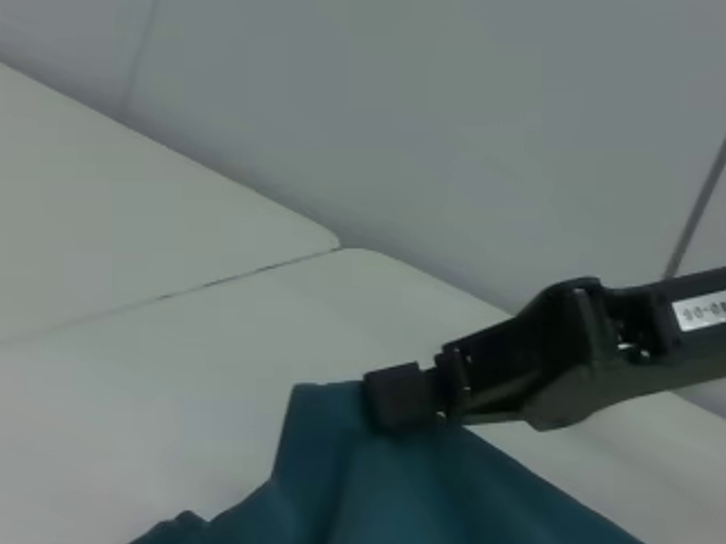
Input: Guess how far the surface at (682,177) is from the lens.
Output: 806 millimeters
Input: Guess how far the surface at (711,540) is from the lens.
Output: 638 millimeters
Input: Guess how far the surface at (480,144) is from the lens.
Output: 852 millimeters
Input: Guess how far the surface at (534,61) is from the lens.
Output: 829 millimeters
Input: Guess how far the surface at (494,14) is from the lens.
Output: 834 millimeters
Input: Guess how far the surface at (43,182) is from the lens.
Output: 771 millimeters
